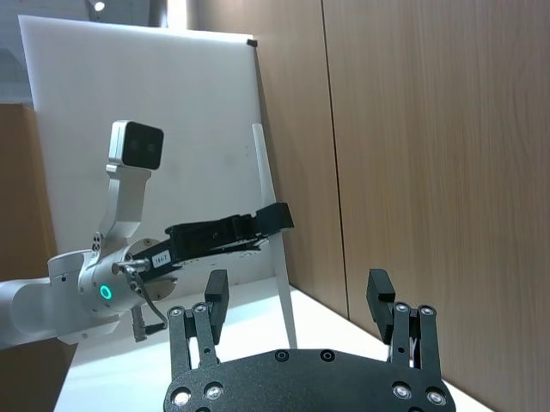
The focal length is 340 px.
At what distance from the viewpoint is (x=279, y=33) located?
0.78 m

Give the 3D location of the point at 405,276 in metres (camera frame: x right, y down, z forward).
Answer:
(0.195, 0.108, 0.512)

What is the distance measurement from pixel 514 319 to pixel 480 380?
4.22 inches

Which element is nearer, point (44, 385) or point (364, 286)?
point (364, 286)

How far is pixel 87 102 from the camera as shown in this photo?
0.77 metres

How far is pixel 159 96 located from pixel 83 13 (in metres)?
2.16

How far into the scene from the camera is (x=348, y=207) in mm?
626

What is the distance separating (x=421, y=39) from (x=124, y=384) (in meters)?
0.67

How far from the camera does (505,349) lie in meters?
0.38

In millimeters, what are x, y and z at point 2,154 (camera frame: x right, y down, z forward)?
(-586, -110, 714)

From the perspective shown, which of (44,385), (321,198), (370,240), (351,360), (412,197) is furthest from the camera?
(44,385)

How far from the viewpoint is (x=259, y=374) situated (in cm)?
11.7

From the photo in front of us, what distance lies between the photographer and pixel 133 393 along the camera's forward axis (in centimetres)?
51.4

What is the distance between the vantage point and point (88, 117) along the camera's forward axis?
77.8cm

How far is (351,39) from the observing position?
1.788 ft

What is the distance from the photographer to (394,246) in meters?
0.53

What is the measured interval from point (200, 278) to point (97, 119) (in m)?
0.47

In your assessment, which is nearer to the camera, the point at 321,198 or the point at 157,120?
the point at 321,198

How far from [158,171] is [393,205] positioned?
589 millimetres

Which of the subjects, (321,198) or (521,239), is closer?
(521,239)

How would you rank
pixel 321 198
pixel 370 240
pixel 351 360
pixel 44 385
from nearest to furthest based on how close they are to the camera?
1. pixel 351 360
2. pixel 370 240
3. pixel 321 198
4. pixel 44 385

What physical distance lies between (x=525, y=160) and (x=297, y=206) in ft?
1.75

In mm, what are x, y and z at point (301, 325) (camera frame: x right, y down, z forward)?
(49, 239, 671)
